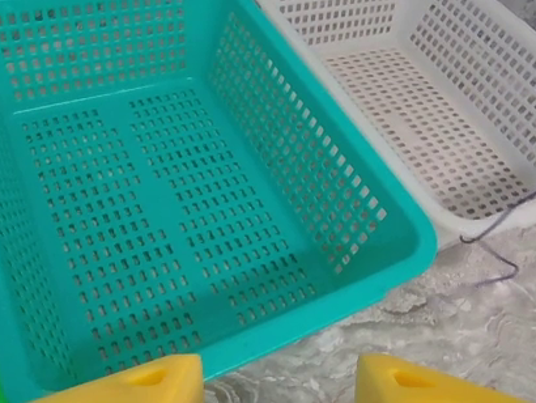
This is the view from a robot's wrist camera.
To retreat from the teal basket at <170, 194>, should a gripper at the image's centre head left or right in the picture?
right
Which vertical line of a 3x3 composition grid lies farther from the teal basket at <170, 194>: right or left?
right
